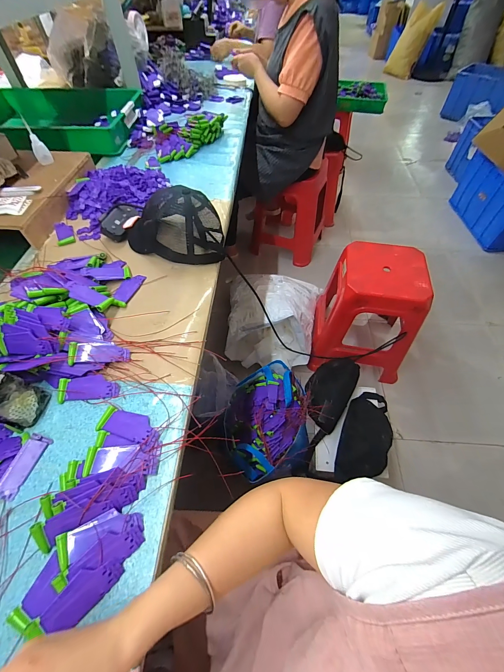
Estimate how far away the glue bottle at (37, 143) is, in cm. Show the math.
Edge pixels: (20, 116), (53, 162)
True size ≈ 14.4 cm
Size in pixels = sqrt((53 - 20)^2 + (162 - 116)^2) = 57 px
Focal length ≈ 280 px
Distance = focal length * true size / size in pixels = 280 * 14.4 / 57 = 70.7 cm
